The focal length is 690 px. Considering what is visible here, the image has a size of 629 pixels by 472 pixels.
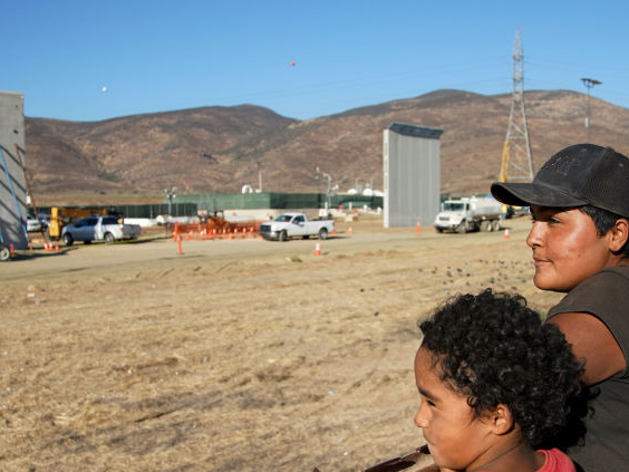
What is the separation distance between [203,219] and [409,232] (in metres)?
21.7

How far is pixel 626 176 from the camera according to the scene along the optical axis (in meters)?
1.97

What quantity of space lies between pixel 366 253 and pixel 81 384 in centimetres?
1751

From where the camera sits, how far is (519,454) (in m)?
1.54

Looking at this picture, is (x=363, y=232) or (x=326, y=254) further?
(x=363, y=232)

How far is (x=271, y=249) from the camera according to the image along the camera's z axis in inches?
1171

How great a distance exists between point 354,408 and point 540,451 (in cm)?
543

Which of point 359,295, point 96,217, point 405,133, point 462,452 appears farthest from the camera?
point 405,133

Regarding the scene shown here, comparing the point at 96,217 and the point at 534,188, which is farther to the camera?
the point at 96,217

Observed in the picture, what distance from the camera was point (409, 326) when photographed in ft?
35.0

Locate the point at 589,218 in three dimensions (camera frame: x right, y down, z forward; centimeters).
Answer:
(80, -5, 198)

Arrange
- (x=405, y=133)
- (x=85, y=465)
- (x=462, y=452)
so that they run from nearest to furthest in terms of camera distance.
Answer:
(x=462, y=452) < (x=85, y=465) < (x=405, y=133)

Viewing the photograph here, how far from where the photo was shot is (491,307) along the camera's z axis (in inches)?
62.4

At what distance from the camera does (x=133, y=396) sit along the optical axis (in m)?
7.39

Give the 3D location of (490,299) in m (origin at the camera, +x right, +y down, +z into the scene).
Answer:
(0.42, 0.15, 1.61)

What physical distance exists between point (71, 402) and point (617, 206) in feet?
21.3

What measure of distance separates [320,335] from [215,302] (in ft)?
12.2

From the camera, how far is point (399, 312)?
11.7m

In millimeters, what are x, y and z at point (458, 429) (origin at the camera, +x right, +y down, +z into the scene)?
(337, 449, 1571)

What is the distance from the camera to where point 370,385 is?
25.2 feet

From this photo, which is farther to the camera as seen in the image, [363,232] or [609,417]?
[363,232]

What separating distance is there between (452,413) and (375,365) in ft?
23.2

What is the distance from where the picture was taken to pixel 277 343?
975cm
